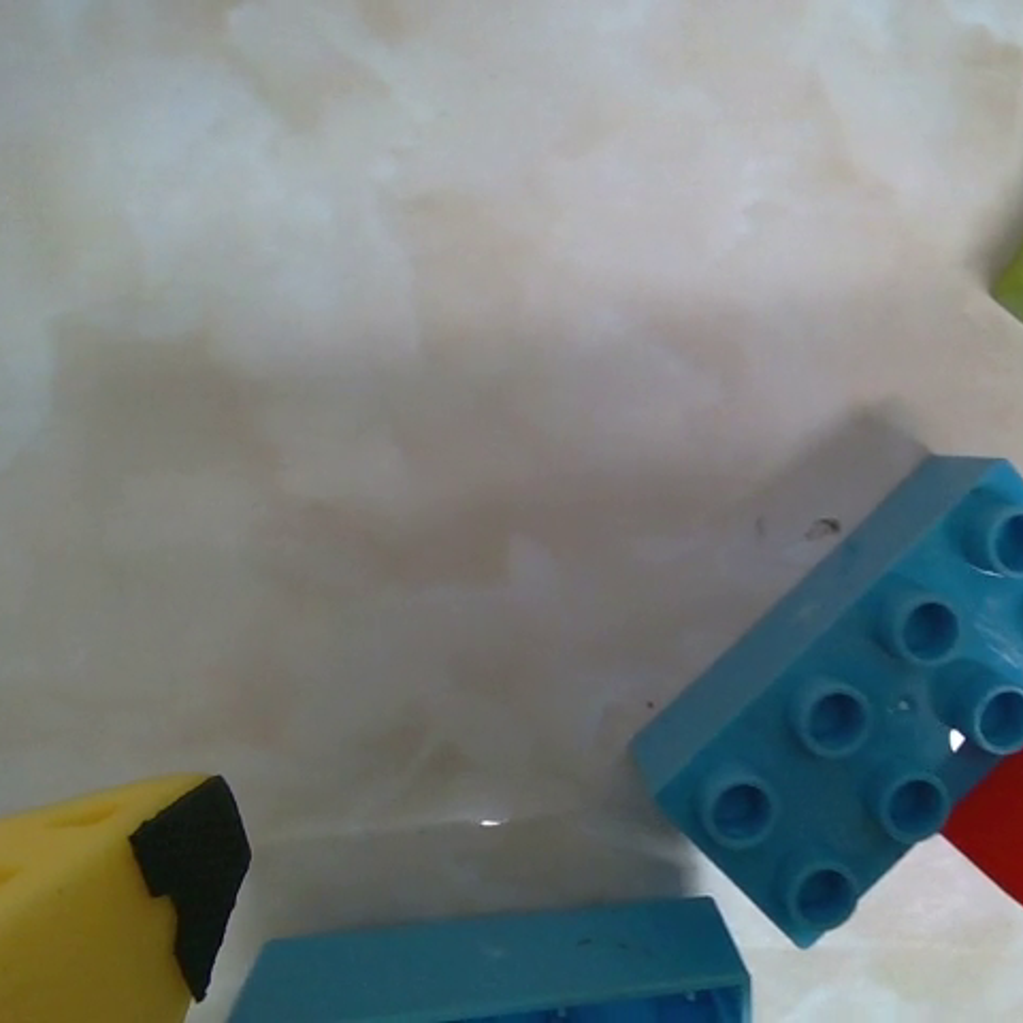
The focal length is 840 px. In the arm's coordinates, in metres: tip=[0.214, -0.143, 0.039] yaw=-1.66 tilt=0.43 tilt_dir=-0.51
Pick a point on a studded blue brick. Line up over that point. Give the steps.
Studded blue brick: at (891, 691)
Going straight down, the gripper lands at: (601, 739)
Error right in the image ≈ 0.035 m
Error up in the image ≈ 0.010 m
Image right, in the arm's axes = (cos(yaw), sin(yaw)) = (cos(-1.66), sin(-1.66)) = (-0.089, -0.996)
Image up, in the arm's axes = (-sin(yaw), cos(yaw)) = (0.996, -0.089)
Move = error right × image right + error up × image up = 0.035 × (-0.089, -0.996) + 0.010 × (0.996, -0.089) = (0.007, -0.036) m
New position = tip + move = (0.214, -0.143) + (0.007, -0.036) = (0.221, -0.179) m
Length of the move = √(0.007² + (-0.036)²) = 0.037 m
Already lined up (within 0.02 m)? 0.037 ≥ 0.02, so no
